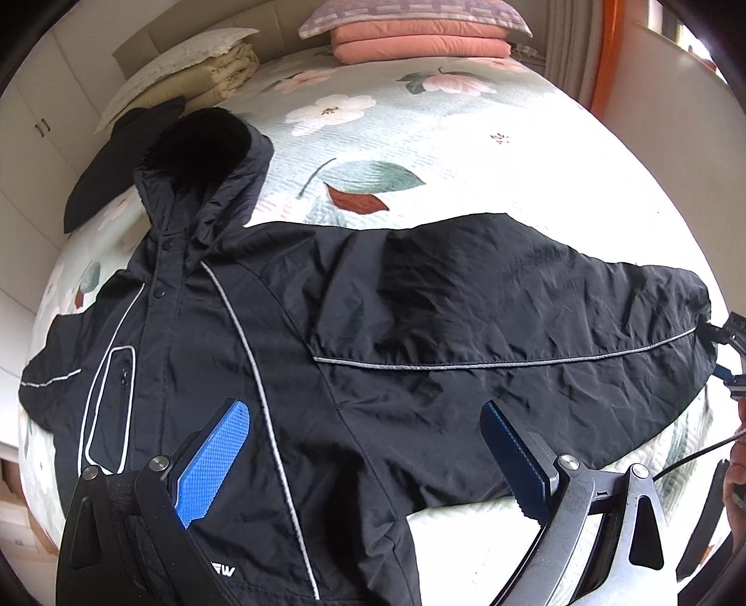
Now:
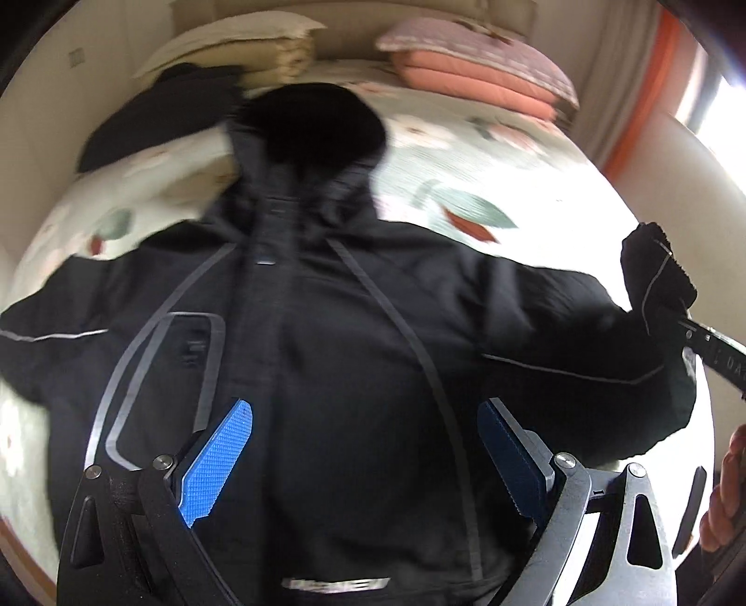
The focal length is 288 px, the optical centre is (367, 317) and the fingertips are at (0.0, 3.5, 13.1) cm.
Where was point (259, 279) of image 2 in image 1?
[155, 311]
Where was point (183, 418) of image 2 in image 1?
[121, 429]
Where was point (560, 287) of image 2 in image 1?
[433, 250]
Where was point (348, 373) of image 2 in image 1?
[202, 386]
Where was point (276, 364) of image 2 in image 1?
[163, 381]
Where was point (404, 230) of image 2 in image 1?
[260, 231]
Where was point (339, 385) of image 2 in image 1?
[195, 397]
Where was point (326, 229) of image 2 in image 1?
[202, 251]
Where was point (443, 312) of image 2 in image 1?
[284, 313]
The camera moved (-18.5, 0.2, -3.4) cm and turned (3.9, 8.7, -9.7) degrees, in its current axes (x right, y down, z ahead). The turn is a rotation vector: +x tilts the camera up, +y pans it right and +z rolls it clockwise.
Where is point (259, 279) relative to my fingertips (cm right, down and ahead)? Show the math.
Match in image 1: (155, 311)
Lens distortion: too large to triangulate
Estimated depth ≈ 27.5 cm
Right of the camera ≈ -11.0 cm
Down from the camera ≈ -3.8 cm
Offset = (right, down, depth) − fingertips = (-11.0, -3.8, 27.5) − (0.0, 3.5, 13.1) = (-11.0, -7.3, 14.4) cm
Between the fingers? no
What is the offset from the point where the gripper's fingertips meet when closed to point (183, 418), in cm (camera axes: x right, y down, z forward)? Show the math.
Match in image 1: (121, 429)
Lens distortion: too large to triangulate
Estimated depth ≈ 20.8 cm
Right of the camera ≈ -16.4 cm
Down from the camera ≈ 9.0 cm
Offset = (right, down, depth) − fingertips = (-16.4, 9.0, 20.8) − (0.0, 3.5, 13.1) = (-16.4, 5.5, 7.7) cm
Between the fingers? no
